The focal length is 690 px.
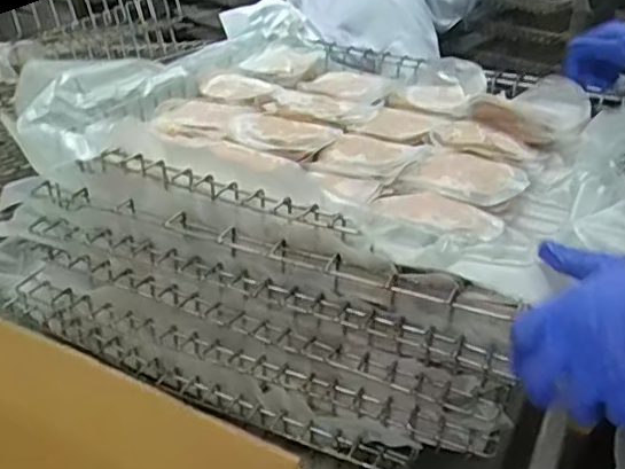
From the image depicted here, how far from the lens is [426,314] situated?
1.885ft

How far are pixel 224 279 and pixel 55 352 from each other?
179 mm

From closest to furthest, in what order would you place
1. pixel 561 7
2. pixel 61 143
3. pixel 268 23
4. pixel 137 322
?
1. pixel 61 143
2. pixel 137 322
3. pixel 268 23
4. pixel 561 7

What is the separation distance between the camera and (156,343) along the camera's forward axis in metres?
0.701

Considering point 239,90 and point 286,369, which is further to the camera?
point 239,90

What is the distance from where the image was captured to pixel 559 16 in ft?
6.852

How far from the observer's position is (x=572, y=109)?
753mm

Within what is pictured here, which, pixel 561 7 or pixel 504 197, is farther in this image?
pixel 561 7

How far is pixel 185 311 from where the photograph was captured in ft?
2.217

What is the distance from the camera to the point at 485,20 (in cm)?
251.9

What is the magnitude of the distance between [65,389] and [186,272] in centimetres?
18.4

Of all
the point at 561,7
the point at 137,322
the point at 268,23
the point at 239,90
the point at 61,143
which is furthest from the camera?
the point at 561,7

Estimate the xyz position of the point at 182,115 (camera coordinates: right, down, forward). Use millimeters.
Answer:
(-137, -126, 739)

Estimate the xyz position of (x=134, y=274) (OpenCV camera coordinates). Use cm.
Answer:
(-17.4, 3.9, 68.3)

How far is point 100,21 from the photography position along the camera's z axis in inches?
52.07

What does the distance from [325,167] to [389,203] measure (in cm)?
9.5

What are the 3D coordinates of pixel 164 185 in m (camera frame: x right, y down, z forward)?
(-0.131, -0.044, 0.619)

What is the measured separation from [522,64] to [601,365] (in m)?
2.299

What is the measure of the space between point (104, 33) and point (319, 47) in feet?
1.976

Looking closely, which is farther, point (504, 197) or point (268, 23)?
point (268, 23)

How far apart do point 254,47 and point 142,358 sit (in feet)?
1.444

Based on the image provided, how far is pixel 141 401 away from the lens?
474mm

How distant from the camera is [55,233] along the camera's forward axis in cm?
68.7
